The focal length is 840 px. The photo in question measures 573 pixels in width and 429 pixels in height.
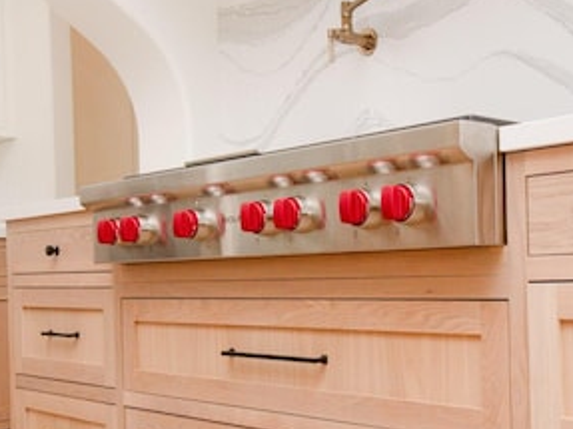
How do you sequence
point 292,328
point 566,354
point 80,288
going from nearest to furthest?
point 566,354
point 292,328
point 80,288

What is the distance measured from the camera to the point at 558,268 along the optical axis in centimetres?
113

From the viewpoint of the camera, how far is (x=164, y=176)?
1762 mm

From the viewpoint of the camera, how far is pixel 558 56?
1.70m

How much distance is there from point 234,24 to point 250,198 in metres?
1.07

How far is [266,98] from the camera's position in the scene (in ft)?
7.85

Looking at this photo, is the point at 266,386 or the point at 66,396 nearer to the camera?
the point at 266,386

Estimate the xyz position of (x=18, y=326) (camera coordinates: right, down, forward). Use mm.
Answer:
(-752, 320, 2453)

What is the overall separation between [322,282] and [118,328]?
2.37ft

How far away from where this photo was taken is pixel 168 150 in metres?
2.45

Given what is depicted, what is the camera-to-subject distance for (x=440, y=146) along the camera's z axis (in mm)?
1197

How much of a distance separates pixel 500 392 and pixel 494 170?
1.06ft

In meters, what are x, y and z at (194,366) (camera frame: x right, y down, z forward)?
(-0.19, 0.32, 1.80)

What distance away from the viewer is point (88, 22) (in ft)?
7.90

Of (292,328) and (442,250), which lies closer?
(442,250)

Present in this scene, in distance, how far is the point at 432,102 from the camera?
1.95 metres

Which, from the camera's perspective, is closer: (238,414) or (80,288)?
(238,414)

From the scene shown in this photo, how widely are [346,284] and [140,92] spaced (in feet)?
4.19

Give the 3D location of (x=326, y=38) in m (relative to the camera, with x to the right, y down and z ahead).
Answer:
(0.11, -0.45, 2.24)

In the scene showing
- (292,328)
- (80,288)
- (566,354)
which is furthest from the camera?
(80,288)

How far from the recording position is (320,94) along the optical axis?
2.24 m

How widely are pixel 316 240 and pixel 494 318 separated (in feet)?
1.16

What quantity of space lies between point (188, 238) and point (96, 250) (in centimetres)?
39
